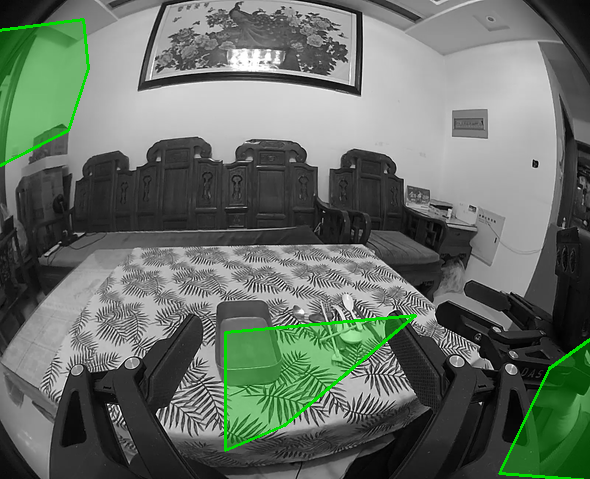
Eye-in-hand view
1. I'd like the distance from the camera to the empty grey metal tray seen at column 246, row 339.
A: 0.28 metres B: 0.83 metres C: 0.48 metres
C
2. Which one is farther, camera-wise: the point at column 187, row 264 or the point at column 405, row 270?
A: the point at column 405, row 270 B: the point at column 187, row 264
A
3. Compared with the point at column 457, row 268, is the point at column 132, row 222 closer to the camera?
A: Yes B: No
A
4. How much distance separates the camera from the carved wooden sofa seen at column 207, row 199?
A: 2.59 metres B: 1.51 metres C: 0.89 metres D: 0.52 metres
B
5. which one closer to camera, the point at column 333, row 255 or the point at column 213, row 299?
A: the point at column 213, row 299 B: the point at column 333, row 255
A
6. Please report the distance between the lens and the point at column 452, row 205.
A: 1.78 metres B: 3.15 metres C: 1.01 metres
A
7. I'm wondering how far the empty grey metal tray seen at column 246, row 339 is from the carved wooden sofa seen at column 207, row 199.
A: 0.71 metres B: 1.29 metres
B
